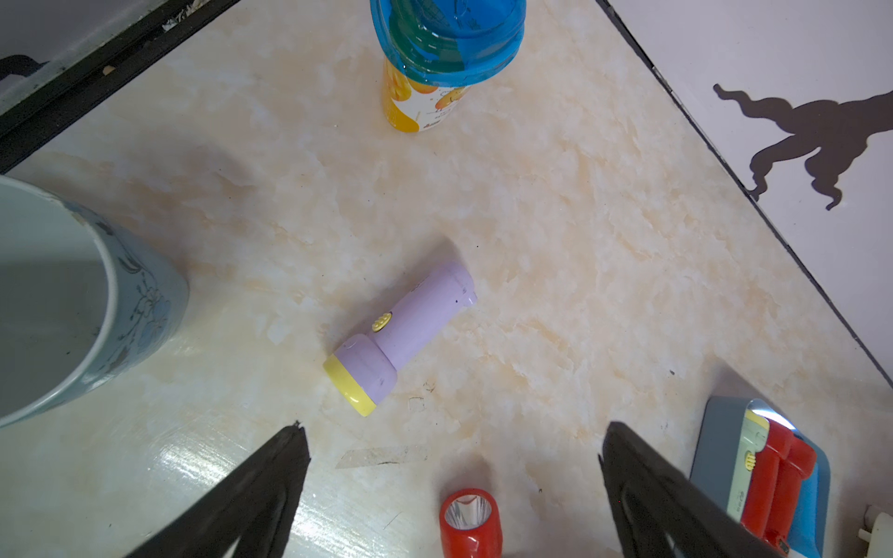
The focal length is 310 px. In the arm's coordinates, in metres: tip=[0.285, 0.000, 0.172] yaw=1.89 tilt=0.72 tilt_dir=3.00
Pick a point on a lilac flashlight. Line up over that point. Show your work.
Lilac flashlight: pixel (364, 365)
Where the gripper would land: (383, 380)
Offset right in the image ≈ -0.013 m
Offset up in the image ≈ 0.009 m
Image right, in the arm's axes = (cos(yaw), sin(yaw)) = (cos(1.89), sin(1.89)) = (-0.314, 0.949)
Image up, in the arm's axes = (-sin(yaw), cos(yaw)) = (-0.949, -0.314)
Move = offset right * image right + offset up * image up = -0.013 * (-0.314, 0.949) + 0.009 * (-0.949, -0.314) = (-0.004, -0.015) m
Goal = tip + move = (0.285, 0.000) + (-0.004, -0.015) = (0.281, -0.015) m
Length of the move = sqrt((-0.004)^2 + (-0.015)^2) = 0.016 m
Lined up to begin with (within 0.02 m)? 0.016 < 0.02, so yes
